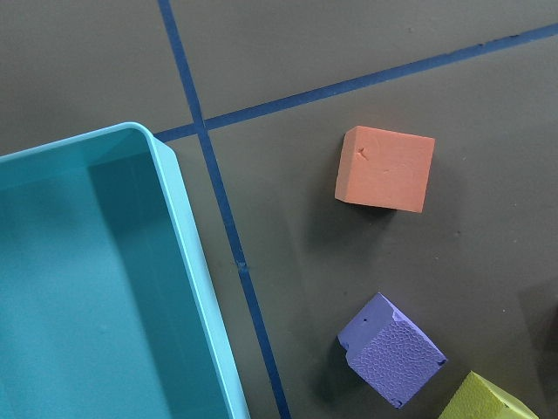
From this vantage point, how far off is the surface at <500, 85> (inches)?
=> ~14.7 inches
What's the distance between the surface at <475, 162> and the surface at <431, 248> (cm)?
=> ~9.0 centimetres
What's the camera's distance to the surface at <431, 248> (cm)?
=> ~38.8 centimetres
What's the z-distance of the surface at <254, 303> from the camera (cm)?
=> ~38.8 centimetres
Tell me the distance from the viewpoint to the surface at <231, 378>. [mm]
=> ~344 millimetres
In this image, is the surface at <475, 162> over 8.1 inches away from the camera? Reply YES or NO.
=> YES
